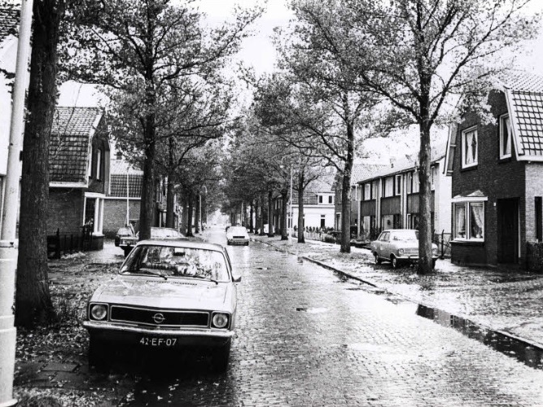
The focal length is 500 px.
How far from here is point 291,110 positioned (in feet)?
81.3

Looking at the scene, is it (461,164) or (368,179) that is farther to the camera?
(368,179)

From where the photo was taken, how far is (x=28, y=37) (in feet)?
16.5

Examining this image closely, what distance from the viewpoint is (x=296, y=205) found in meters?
77.4

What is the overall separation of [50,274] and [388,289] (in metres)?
10.2

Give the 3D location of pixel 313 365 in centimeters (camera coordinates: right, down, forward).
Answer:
(55, 209, 648)

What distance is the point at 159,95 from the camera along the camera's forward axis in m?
17.5

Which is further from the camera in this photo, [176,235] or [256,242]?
[256,242]

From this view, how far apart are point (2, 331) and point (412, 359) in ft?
16.6

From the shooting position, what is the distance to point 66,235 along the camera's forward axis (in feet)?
79.2

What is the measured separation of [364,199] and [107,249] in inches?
1206

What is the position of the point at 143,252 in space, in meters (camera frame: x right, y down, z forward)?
(-1.89, 0.73, 7.41)

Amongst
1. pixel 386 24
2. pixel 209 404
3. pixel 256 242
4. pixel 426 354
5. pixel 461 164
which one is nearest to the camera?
pixel 209 404

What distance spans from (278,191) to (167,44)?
3220 cm

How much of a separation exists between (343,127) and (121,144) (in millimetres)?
12585

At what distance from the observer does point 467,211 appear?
22.6 metres

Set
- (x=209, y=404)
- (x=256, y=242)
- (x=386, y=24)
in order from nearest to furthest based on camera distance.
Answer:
(x=209, y=404) < (x=386, y=24) < (x=256, y=242)

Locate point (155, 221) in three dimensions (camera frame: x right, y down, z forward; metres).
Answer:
(-11.54, 1.82, 49.64)

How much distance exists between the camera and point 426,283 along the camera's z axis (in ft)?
50.0

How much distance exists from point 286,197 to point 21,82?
4314cm

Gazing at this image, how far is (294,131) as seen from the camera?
1034 inches

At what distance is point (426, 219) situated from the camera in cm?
1698

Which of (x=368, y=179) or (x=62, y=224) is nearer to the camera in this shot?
(x=62, y=224)
